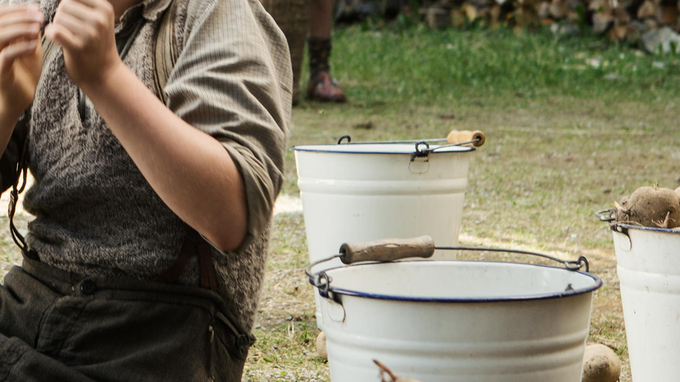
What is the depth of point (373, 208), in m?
3.60
